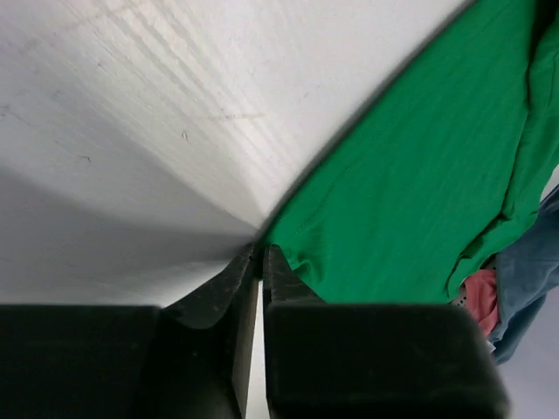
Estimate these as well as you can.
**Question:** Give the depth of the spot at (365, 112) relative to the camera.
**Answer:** approximately 0.137 meters

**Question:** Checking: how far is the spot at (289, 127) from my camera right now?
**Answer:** approximately 0.117 meters

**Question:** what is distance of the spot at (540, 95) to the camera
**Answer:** approximately 0.217 meters

